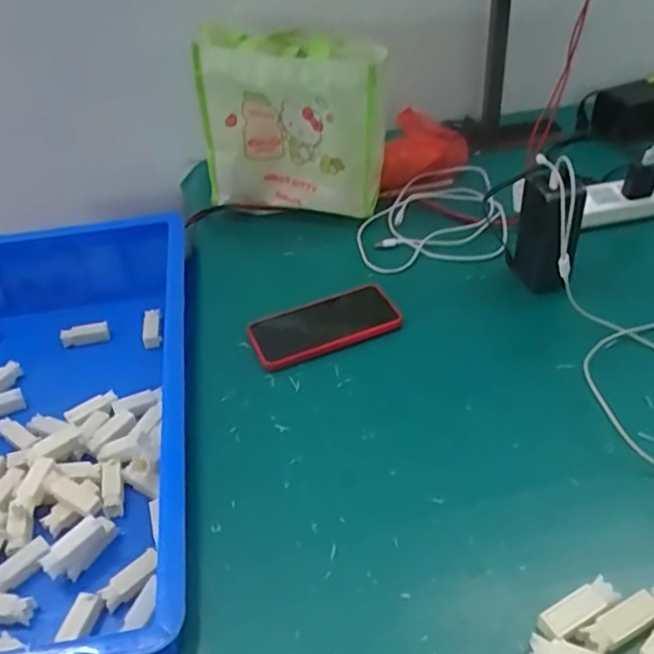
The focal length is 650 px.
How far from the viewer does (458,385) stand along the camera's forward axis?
0.67m

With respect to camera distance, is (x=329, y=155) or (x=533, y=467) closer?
(x=533, y=467)

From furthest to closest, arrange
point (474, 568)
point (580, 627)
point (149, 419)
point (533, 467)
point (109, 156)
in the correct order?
point (109, 156) → point (149, 419) → point (533, 467) → point (474, 568) → point (580, 627)

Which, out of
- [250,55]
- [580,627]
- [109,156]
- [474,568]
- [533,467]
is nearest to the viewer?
[580,627]

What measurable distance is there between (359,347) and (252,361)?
120 mm

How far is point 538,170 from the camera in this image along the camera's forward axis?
70.0 centimetres

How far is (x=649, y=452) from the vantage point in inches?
23.15

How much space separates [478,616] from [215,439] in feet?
0.97

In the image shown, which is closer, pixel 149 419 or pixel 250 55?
pixel 149 419

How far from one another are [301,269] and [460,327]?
0.23m

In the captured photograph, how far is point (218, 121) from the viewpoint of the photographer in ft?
2.85

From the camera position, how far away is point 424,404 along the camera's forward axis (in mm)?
656

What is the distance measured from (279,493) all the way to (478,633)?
0.20m

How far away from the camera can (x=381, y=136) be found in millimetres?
848

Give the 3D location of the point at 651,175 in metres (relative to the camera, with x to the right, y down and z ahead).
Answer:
(0.420, -0.197, 0.844)

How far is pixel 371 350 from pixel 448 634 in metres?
0.32

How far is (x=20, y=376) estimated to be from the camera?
32.86 inches

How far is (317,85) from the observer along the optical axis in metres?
0.79

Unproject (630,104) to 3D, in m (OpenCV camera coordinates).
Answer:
(0.468, -0.343, 1.003)

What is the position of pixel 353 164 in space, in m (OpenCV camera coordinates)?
(0.034, -0.213, 0.853)

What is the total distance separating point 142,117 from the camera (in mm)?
833

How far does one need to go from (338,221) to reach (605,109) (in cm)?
46.6

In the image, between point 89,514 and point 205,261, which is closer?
point 89,514
